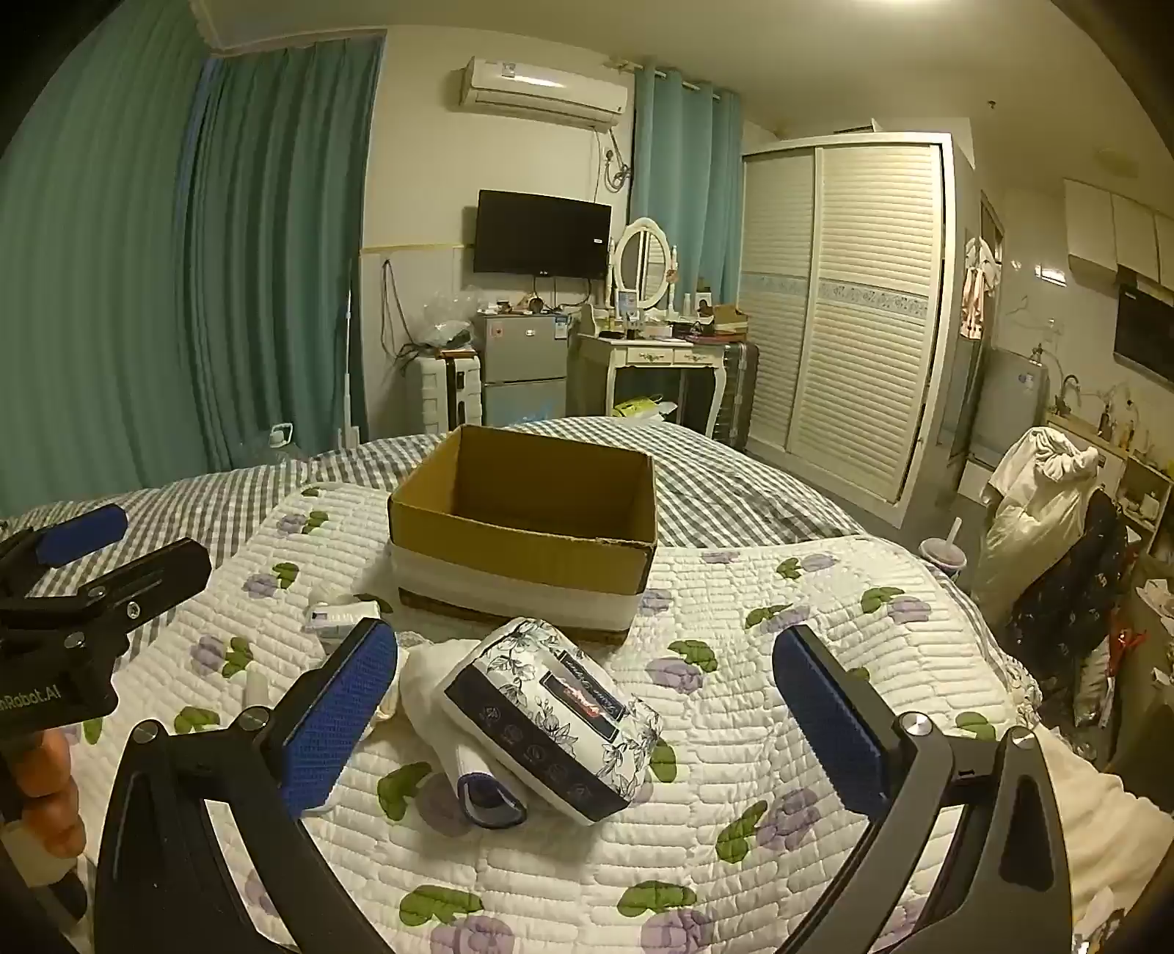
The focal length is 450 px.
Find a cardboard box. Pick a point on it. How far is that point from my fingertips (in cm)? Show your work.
Where the fingertips would meet: pixel (591, 617), depth: about 12.9 cm
Cardboard box: pixel (532, 492), depth: about 51.1 cm
Forward = object depth - fingertip depth = 51.1 - 12.9 = 38.2 cm
Right of the fingertips: about -6.4 cm
Down from the fingertips: about -3.8 cm
Distance = sqrt(forward^2 + right^2 + down^2) = sqrt(38.2^2 + (-6.4)^2 + (-3.8)^2) = 38.9 cm
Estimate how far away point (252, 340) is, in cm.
162.4
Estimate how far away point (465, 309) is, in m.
1.799
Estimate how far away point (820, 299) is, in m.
2.093
